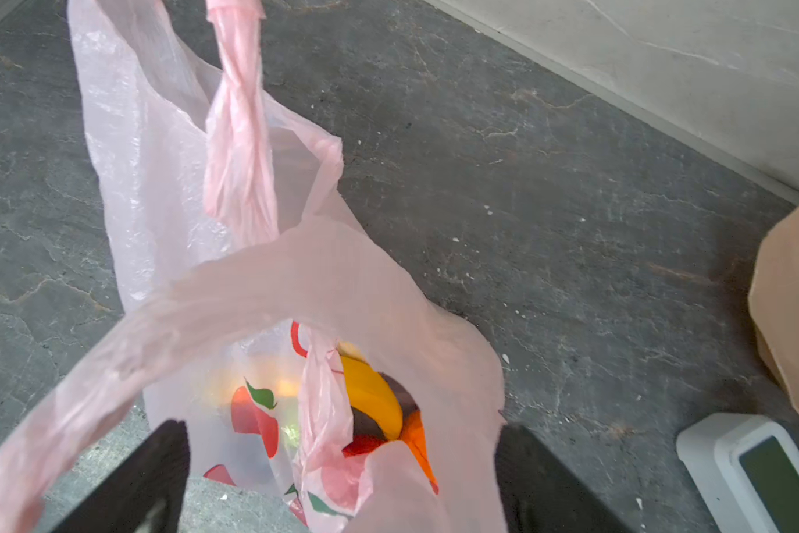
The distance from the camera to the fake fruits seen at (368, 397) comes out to 32.3 centimetres.
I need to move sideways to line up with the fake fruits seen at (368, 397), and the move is 2.3 centimetres to the right.
